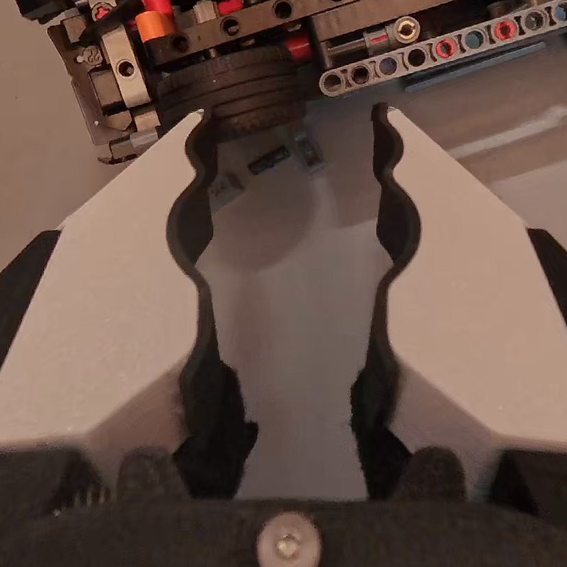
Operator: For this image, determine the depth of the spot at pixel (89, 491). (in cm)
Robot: Approximately 7.1 cm.
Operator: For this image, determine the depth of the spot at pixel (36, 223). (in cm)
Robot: Approximately 23.3 cm.
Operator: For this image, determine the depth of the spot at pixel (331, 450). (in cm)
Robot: Approximately 19.4 cm.
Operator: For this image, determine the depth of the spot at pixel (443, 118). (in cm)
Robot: Approximately 18.8 cm.
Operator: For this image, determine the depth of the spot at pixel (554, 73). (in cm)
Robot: Approximately 17.8 cm.
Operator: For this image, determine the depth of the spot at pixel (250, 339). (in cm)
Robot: Approximately 20.4 cm.
